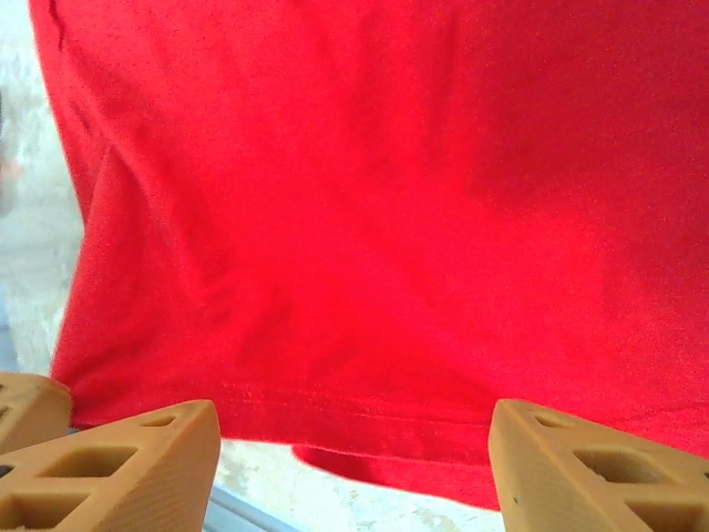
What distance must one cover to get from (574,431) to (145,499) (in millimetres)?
71

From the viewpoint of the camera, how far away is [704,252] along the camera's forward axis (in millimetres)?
121

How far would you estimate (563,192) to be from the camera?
13.9cm

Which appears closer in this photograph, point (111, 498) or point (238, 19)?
point (111, 498)

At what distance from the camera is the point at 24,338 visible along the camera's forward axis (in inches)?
21.30

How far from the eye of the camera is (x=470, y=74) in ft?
0.494

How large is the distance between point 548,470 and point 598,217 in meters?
0.093

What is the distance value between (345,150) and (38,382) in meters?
0.138

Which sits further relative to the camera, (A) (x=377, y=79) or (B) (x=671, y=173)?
(A) (x=377, y=79)

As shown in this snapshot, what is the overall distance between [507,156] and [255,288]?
0.464 ft

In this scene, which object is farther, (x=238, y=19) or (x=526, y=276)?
(x=238, y=19)

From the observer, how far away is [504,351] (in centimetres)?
15.9

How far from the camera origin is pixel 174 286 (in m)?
0.253

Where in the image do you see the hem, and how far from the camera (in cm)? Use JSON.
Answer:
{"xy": [366, 416], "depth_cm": 19.8}

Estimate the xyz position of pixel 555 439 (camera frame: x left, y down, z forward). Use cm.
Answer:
(-3.4, 3.0, 7.3)

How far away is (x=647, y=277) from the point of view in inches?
5.10

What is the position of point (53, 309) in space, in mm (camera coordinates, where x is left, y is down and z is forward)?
(316, 49, 459)

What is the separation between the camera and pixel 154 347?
9.80 inches
